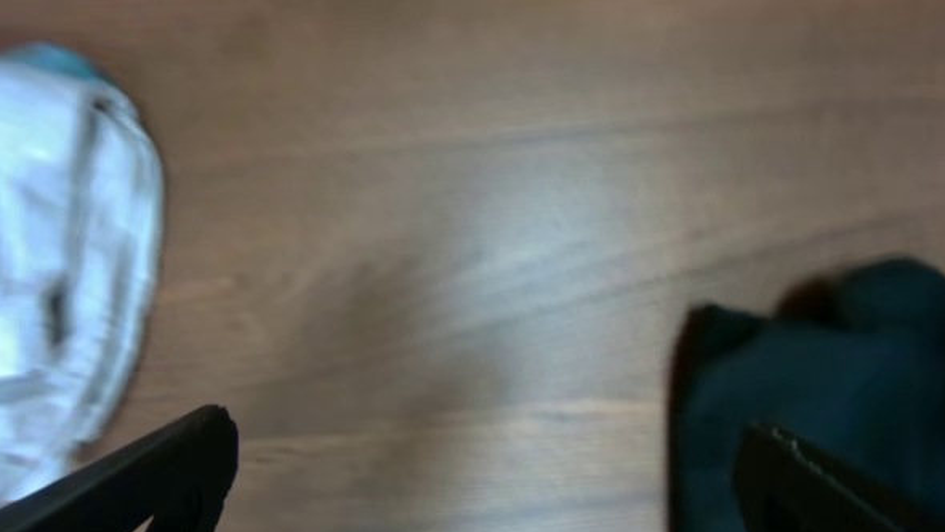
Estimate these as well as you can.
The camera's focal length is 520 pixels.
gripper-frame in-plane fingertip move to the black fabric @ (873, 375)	277mm right / 171mm down.
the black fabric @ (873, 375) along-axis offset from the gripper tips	223mm.
